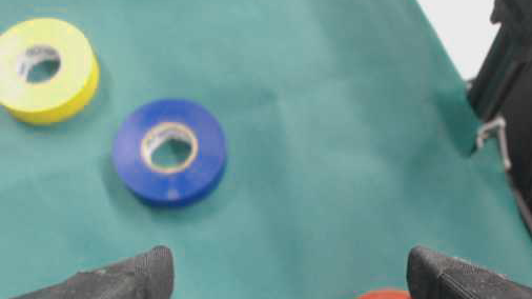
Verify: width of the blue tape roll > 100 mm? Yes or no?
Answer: No
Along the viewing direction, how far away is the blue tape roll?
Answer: 460 mm
